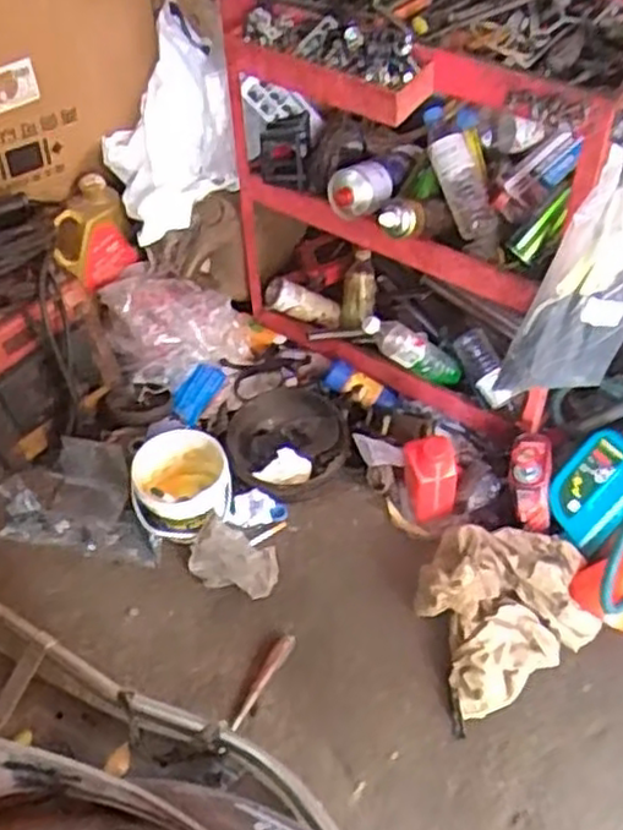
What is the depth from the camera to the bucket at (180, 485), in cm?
153.0
